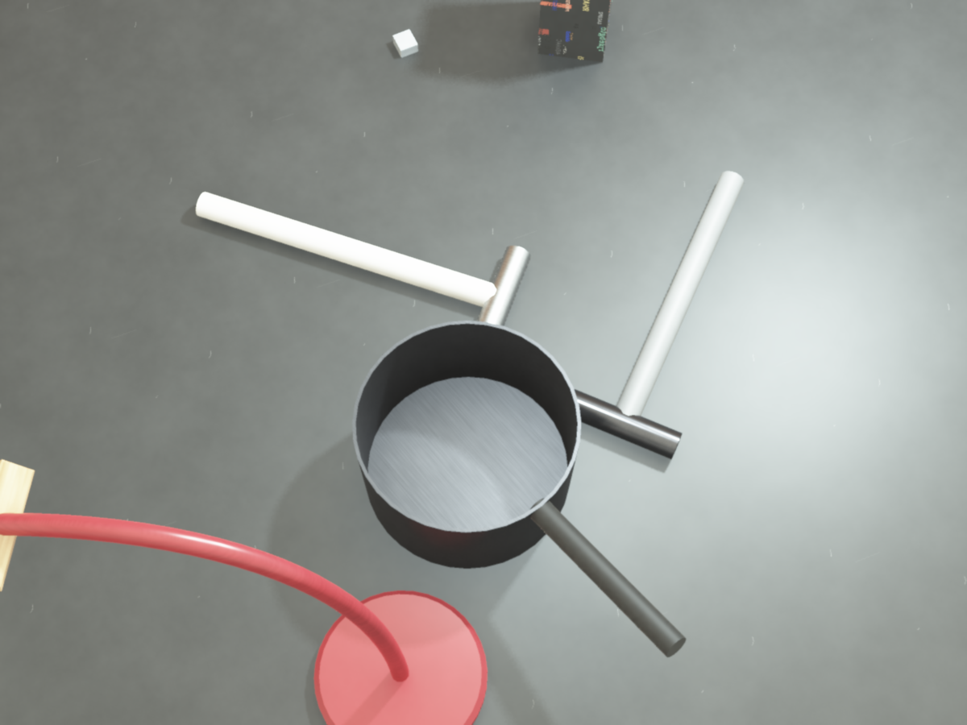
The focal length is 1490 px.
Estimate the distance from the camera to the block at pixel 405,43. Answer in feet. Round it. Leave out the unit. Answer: 5
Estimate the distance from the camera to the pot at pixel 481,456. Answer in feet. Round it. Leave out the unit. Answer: 5
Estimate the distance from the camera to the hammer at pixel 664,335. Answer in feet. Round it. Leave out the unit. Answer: 5
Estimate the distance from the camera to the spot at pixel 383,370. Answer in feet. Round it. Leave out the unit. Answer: 4
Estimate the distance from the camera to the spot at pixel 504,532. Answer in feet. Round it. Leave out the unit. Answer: 4
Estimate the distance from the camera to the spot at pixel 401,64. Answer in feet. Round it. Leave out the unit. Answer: 5
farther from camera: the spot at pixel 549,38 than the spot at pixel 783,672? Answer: Yes
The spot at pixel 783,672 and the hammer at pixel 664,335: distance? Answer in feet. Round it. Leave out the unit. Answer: 1
